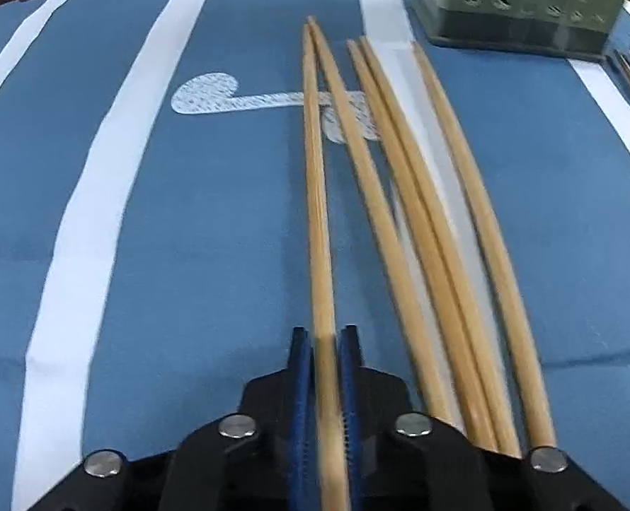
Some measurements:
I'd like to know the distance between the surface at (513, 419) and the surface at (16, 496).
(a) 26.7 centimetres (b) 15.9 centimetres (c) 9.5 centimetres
(b) 15.9 centimetres
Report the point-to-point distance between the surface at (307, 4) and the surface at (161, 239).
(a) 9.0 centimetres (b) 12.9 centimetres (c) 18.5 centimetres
(c) 18.5 centimetres
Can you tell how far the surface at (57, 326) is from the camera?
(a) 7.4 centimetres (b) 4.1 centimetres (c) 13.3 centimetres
(c) 13.3 centimetres
